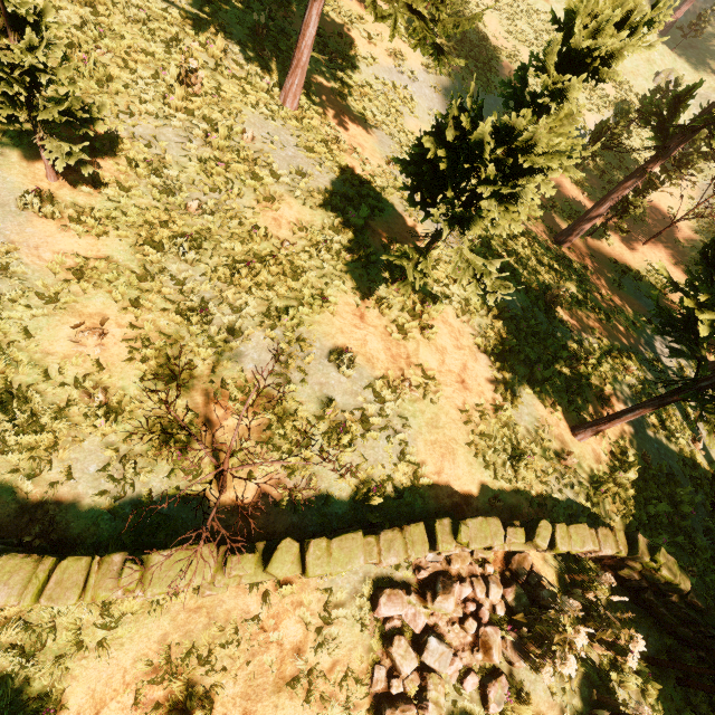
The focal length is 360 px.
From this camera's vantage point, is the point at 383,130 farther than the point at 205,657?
Yes

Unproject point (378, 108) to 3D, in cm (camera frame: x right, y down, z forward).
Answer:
(88, -1064, 1530)

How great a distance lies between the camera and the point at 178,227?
25.0ft

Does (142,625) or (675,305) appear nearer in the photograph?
(142,625)

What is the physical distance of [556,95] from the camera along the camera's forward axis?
4.99 m

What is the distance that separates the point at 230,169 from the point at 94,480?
770 centimetres

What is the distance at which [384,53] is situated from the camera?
656 inches

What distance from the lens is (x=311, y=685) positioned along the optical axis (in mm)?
4871

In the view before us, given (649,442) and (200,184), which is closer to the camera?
(200,184)

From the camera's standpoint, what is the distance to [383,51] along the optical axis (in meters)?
16.6

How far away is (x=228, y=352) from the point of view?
6934 millimetres

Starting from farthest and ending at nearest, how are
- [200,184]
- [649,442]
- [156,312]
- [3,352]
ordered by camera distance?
[649,442] → [200,184] → [156,312] → [3,352]

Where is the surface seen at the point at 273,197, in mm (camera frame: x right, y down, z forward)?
(-2136, -4060, 9055)

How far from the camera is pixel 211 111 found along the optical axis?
9.74 meters

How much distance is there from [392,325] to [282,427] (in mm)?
3763

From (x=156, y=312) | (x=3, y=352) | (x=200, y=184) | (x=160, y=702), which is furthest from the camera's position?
(x=200, y=184)

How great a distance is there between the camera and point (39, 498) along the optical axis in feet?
16.0

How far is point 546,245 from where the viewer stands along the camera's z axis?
52.5 feet

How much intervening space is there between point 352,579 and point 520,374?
271 inches

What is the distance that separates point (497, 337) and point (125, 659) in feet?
32.5

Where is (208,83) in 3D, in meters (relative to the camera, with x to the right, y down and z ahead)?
(-4.20, -7.72, 10.06)

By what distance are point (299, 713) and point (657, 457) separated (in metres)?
11.2

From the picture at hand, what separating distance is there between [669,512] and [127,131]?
16.6 meters
